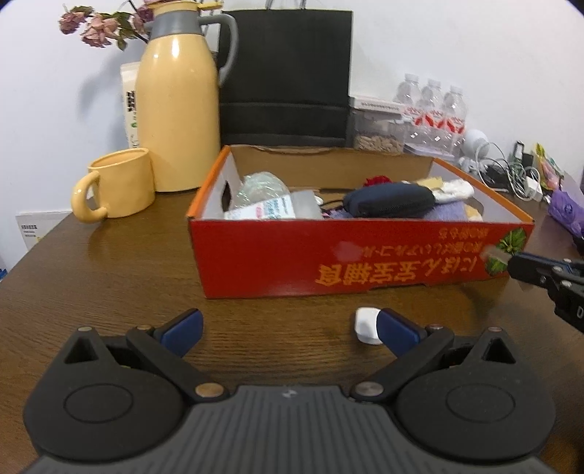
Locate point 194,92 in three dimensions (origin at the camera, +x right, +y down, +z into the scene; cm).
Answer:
(-13.9, -22.0, 33.5)

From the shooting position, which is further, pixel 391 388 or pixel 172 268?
pixel 172 268

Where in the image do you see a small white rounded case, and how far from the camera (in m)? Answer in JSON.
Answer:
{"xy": [366, 325], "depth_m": 0.173}

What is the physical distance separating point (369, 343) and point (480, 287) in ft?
0.480

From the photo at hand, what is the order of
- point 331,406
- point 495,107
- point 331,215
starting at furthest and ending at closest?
point 495,107, point 331,215, point 331,406

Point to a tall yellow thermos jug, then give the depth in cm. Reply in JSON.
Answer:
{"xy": [177, 120], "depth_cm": 34.1}

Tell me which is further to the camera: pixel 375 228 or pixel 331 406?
pixel 375 228

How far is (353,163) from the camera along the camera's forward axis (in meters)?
0.384

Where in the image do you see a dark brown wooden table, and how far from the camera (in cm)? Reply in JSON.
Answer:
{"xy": [110, 277], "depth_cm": 22.0}

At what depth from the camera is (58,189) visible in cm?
64.8

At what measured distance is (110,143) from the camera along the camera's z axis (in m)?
0.592

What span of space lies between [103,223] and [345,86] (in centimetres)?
46.0

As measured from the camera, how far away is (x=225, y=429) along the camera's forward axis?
0.149ft

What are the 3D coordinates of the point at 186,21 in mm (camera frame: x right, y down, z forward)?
(-156, -333, 284)

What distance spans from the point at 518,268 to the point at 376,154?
0.905 feet

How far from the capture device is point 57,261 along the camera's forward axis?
23.3 cm

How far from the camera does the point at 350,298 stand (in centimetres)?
21.1

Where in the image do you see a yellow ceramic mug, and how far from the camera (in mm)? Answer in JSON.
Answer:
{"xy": [120, 182], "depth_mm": 301}

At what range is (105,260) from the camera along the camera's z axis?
0.241 metres

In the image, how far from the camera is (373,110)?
43.0 cm

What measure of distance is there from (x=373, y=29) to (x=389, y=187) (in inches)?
20.16

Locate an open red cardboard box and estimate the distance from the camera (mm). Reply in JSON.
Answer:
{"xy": [277, 255], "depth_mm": 184}
